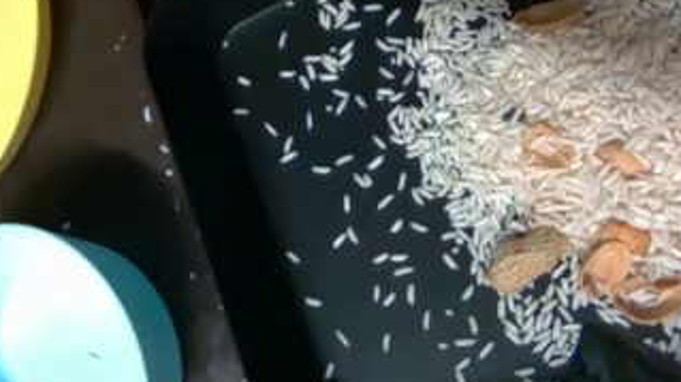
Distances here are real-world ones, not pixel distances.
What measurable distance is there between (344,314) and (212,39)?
113mm

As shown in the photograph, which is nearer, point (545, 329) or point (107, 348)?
point (545, 329)

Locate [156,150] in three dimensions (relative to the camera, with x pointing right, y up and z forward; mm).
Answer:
(-74, 16, 272)

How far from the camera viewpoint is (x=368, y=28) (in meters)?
0.247

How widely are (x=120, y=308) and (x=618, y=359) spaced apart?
6.70 inches

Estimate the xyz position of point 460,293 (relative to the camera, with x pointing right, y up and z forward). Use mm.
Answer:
(38, -33, 242)

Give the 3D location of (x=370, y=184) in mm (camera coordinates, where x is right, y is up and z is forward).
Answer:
(10, 3, 249)

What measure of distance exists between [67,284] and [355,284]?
0.122 metres

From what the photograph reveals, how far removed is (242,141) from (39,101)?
101mm

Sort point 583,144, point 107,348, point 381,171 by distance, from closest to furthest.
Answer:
point 583,144, point 381,171, point 107,348

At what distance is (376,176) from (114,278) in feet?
0.328

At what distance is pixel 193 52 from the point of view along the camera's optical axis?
0.252 metres

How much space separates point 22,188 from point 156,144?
0.240 feet

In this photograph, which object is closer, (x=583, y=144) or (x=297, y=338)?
(x=583, y=144)

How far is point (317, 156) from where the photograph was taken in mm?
255

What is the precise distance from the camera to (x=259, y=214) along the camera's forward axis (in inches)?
10.16

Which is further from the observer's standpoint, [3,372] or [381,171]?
[3,372]

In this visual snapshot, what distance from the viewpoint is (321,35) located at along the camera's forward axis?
25.2cm

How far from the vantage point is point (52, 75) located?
287 mm

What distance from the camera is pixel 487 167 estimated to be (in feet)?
0.777

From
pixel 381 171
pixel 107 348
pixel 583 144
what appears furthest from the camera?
pixel 107 348

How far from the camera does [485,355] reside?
0.241m

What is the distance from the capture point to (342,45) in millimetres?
250
